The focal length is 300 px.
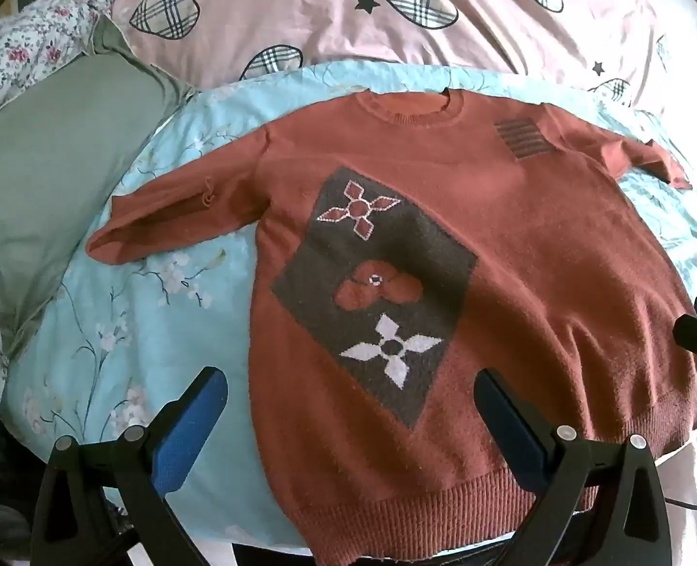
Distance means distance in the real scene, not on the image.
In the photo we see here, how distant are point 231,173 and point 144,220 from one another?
0.120 metres

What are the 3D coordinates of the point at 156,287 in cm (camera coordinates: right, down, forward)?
(-19.9, 0.4, 26.6)

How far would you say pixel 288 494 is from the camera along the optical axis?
15.4 cm

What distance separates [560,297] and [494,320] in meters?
0.083

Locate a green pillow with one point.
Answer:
(42,191)

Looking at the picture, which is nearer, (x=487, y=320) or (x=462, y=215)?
(x=487, y=320)

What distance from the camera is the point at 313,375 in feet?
0.650

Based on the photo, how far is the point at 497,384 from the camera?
9.1 cm

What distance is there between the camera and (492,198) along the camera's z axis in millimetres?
301

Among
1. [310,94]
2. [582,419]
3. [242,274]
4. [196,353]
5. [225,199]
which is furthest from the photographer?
[310,94]

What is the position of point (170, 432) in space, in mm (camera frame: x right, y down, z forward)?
(-51, 42, 66)

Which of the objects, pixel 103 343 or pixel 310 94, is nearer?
pixel 103 343

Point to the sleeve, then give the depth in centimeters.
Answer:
[173,215], 29.7 centimeters

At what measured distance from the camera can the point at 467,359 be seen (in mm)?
201

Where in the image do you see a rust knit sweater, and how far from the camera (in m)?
(526, 249), 0.259 m

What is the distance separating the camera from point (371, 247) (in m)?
0.261

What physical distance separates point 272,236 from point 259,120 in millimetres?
266

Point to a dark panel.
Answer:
[381, 292]

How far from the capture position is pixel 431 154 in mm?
350

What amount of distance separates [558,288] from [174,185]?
45.1 centimetres

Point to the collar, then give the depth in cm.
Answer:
(410, 106), 40.4 cm

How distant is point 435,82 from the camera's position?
453 millimetres

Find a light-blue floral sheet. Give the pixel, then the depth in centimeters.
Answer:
[129,326], 24.0 centimeters
